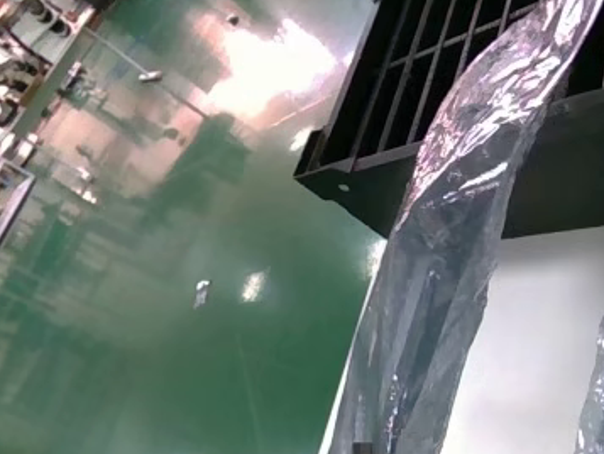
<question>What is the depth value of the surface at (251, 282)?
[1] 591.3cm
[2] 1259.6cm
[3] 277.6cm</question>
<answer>3</answer>
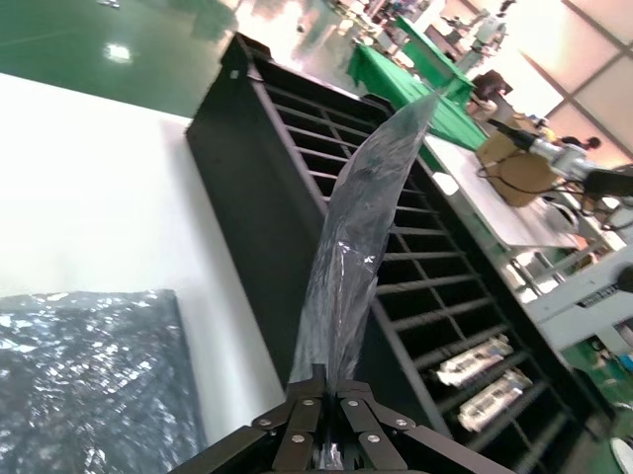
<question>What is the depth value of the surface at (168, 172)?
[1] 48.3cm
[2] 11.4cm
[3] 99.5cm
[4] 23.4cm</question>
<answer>1</answer>
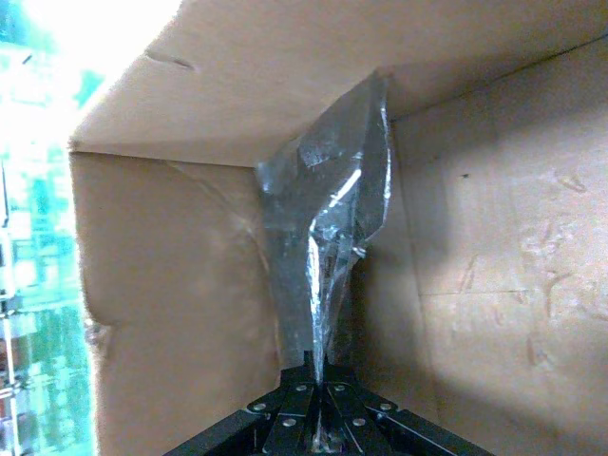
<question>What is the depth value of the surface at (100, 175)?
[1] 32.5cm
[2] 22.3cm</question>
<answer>2</answer>
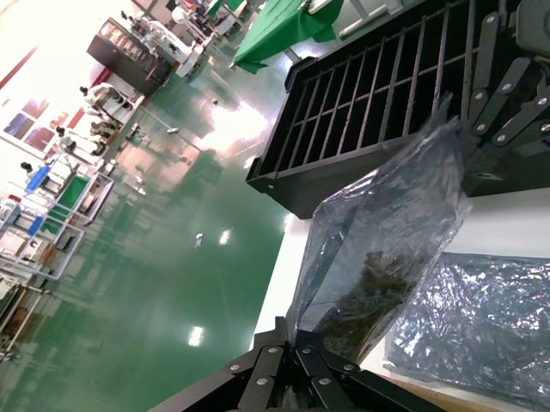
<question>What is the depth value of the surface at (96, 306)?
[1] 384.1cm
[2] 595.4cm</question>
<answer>1</answer>
